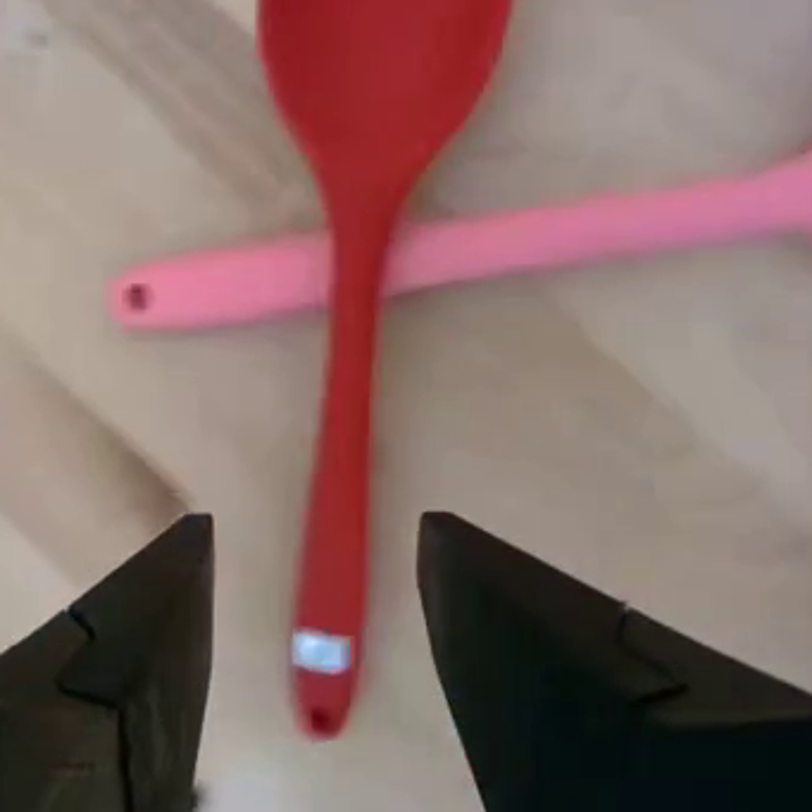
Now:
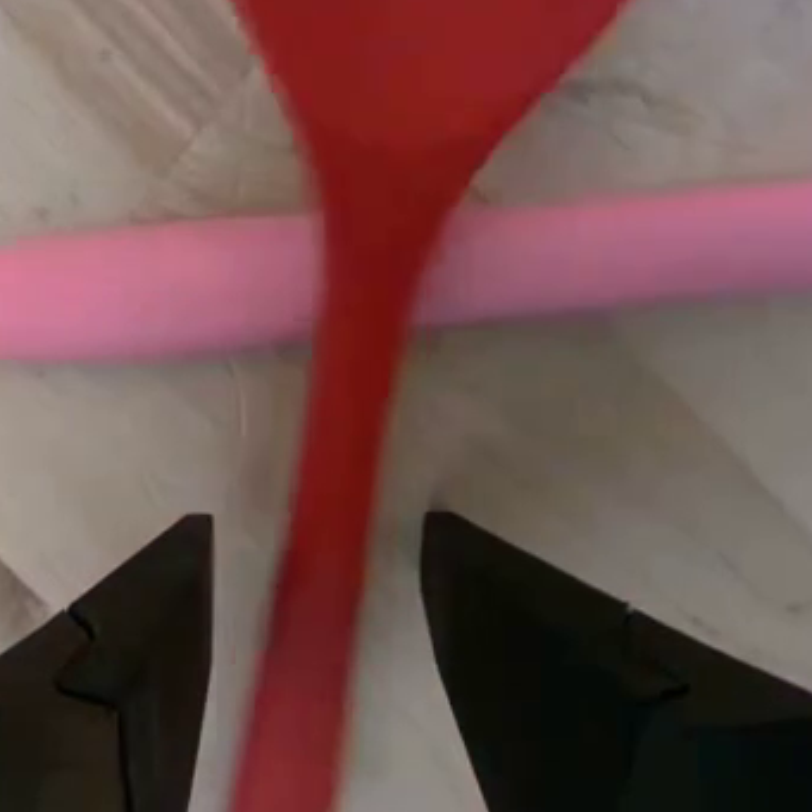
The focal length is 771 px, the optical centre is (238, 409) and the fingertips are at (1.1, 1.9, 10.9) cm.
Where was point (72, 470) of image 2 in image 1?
[209, 399]
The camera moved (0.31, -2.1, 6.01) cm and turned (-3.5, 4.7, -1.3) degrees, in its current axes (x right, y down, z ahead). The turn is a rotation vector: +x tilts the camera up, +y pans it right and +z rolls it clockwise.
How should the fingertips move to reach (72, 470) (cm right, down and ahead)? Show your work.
Same point in image 1: (209, 399)
Lens distortion: small
With the camera's turn undone = (209, 399) rotated by (3.5, -4.7, 1.3) degrees = (146, 350)
Parallax in y = 350 − 470 = -120 px
Pixels from centre = 350 − 409 = -59 px
Depth = (focal length × move down − pixels from centre × move ahead) ÷ parallax = (771 × (-2.1) − (-59) × 6.01) ÷ (-120) = (-1619.1 − (-354.59)) ÷ (-120) = -1264.51 ÷ (-120) = 10.5 cm
Right of the camera = (x − centre x) × depth ÷ focal length = (72 − 238) × 10.5 ÷ 771 = -2.3 cm
Down from the camera = (y − centre y) × depth ÷ focal length = (470 − 409) × 10.5 ÷ 771 = 0.8 cm
Offset = (right, down, depth) − fingertips = (-2.3, 0.8, 10.5) − (1.1, 1.9, 10.9) = (-3.4, -1.1, -0.4) cm
Between the fingers? maybe
